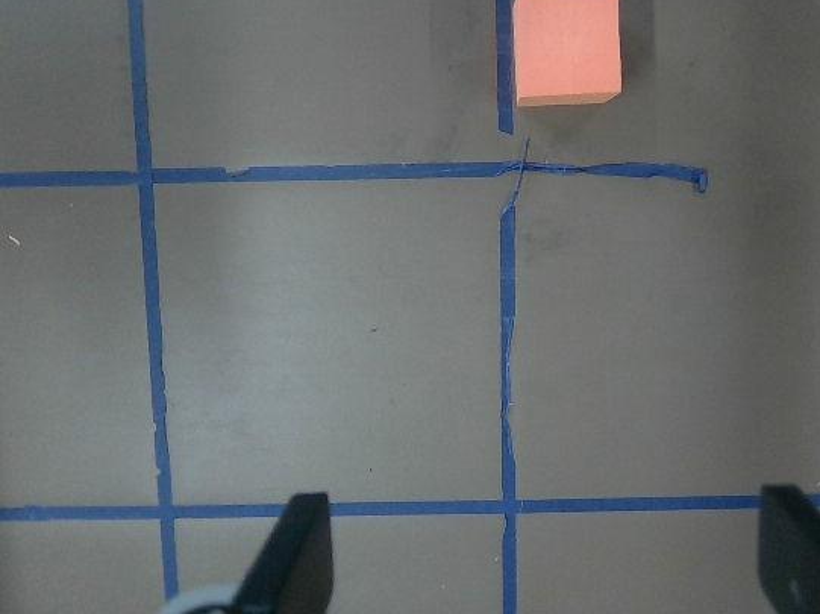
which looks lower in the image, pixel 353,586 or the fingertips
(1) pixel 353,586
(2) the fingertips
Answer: 1
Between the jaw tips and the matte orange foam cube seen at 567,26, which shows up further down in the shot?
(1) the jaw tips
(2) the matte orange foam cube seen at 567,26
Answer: 1
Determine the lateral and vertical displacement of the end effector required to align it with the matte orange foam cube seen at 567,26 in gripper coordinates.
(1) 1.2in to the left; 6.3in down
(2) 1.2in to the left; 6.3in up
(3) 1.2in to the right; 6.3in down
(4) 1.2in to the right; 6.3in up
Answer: 4
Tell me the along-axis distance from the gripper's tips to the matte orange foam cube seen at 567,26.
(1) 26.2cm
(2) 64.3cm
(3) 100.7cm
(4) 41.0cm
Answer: 1
